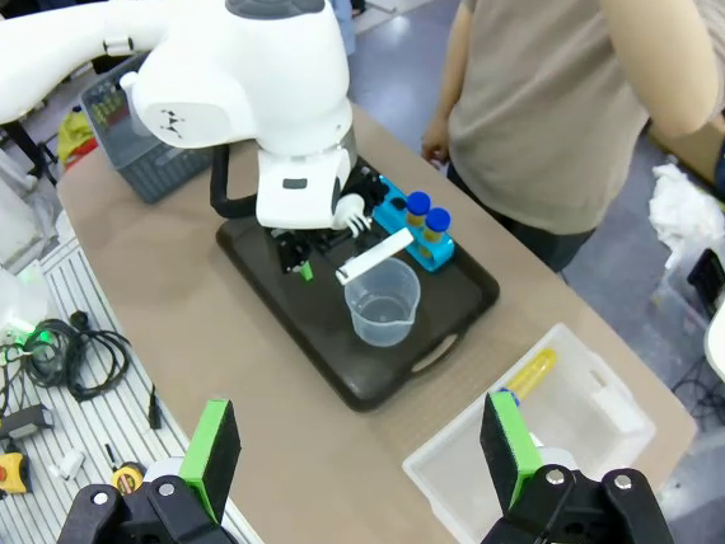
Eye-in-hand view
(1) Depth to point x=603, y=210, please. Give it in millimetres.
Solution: Estimated at 737 mm.
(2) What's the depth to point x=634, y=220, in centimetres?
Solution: The camera is 178.1 cm from point x=634, y=220.
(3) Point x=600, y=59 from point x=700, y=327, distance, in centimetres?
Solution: approx 150.5 cm
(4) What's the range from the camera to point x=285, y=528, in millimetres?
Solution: Close to 558 mm.
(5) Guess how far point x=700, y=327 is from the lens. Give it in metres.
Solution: Depth: 1.467 m.
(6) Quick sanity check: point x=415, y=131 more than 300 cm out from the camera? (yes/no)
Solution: no
